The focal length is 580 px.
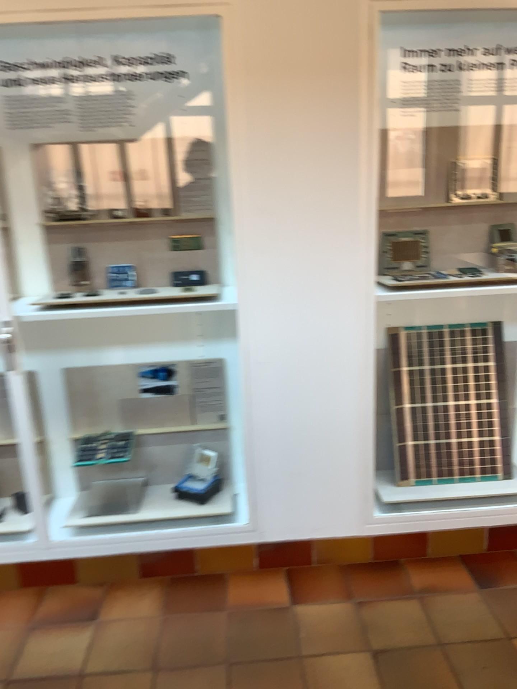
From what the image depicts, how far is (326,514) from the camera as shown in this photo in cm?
242

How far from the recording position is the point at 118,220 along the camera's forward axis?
2385 mm

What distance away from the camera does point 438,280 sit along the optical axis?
243 cm

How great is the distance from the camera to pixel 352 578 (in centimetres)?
235

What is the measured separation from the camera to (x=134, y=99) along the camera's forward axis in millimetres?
2307

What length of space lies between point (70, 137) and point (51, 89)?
0.19 metres

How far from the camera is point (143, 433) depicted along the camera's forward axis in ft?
8.66

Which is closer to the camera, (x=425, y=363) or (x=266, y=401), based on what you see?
(x=266, y=401)

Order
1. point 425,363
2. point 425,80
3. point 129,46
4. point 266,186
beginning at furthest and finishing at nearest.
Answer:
point 425,363
point 425,80
point 129,46
point 266,186

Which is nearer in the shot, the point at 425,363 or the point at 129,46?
the point at 129,46

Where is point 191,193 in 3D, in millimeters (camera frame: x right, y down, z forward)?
(-268, -580, 2344)

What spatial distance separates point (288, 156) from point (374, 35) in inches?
25.7

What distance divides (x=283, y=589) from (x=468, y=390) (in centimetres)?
120

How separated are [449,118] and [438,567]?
1.87m

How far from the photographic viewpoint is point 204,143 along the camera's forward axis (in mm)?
2330

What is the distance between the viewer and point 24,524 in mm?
2383

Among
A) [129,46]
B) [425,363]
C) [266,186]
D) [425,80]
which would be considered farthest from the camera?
[425,363]

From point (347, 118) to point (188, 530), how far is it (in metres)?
1.72

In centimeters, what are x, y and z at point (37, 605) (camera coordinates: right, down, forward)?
(-86, 105, 226)

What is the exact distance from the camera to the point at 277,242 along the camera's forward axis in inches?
83.3

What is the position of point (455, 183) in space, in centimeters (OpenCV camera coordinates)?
(84, -65, 245)

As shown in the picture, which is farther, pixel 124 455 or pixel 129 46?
pixel 124 455

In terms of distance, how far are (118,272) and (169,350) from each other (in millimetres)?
410
